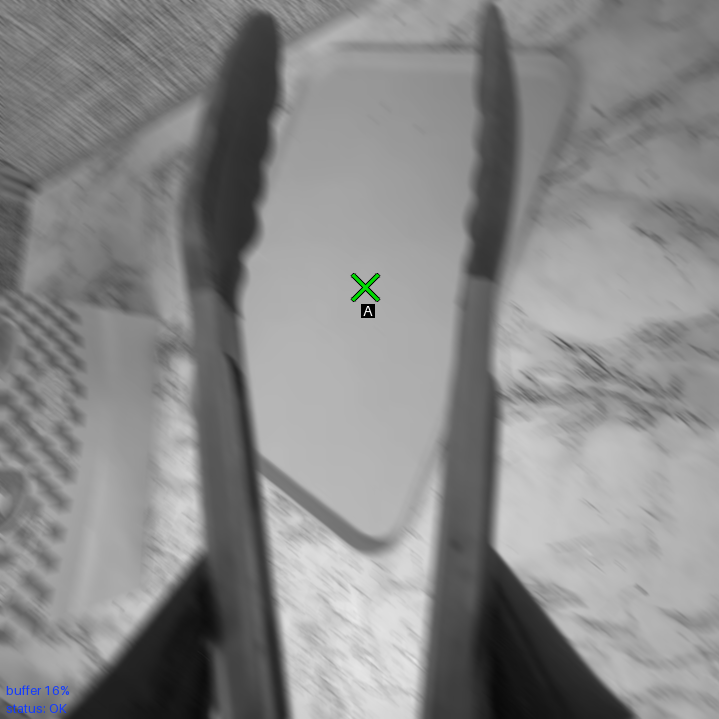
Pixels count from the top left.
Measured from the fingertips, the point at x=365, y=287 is 28.9 cm away.
